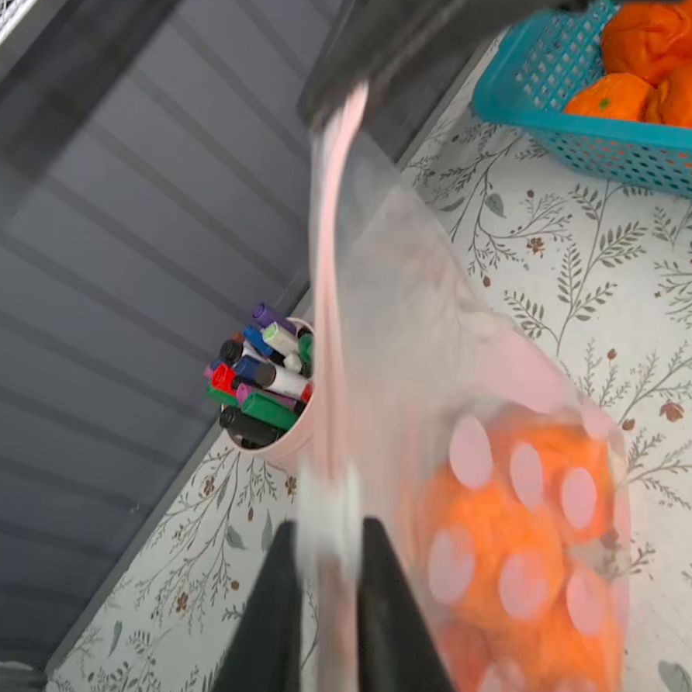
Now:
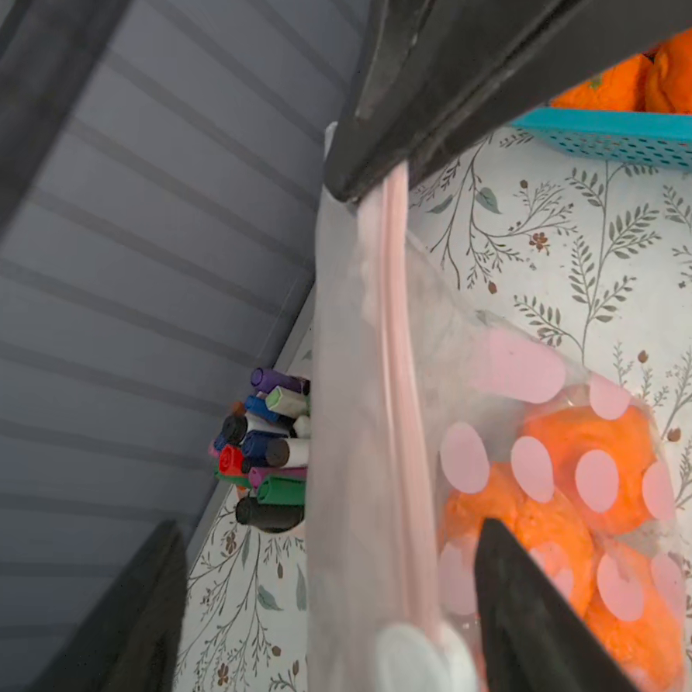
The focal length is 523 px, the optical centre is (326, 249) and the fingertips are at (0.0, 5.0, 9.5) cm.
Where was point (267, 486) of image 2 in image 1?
[250, 400]
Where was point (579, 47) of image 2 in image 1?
out of view
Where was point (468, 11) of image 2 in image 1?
out of view
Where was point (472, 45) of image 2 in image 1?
out of view
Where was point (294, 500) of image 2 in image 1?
[273, 420]
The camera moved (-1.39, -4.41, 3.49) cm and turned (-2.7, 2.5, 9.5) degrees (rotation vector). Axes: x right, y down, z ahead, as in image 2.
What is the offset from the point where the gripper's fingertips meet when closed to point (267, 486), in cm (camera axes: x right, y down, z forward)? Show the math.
Match in image 1: (250, 400)
Lens distortion: small
With the camera's turn undone = (250, 400) rotated by (2.7, -2.5, -9.5) degrees = (252, 387)
Disparity in y = 387 - 486 = -99 px
Pixels from centre = 387 - 249 = 138 px
Depth = (focal length * move down - pixels from centre * move ahead) / disparity = (523 * (-4.41) - 138 * 3.49) / (-99) = (-2306.43 - 481.62) / (-99) = -2788.05 / (-99) = 28.2 cm
Right of the camera: about -3.2 cm
Down from the camera: about 12.0 cm
From the fingertips = (right, down, depth) - fingertips = (-3.2, 12.0, 28.2) - (0.0, 5.0, 9.5) = (-3.2, 7.0, 18.7) cm
Between the fingers? no
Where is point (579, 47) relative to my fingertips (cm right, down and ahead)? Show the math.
Match in image 1: out of view, so can't triangulate
Estimated depth: about 8.9 cm
Right of the camera: about 4.3 cm
Down from the camera: about -3.2 cm
From the fingertips = (right, down, depth) - fingertips = (4.3, -3.2, 8.9) - (0.0, 5.0, 9.5) = (4.3, -8.2, -0.6) cm
Between the fingers? no
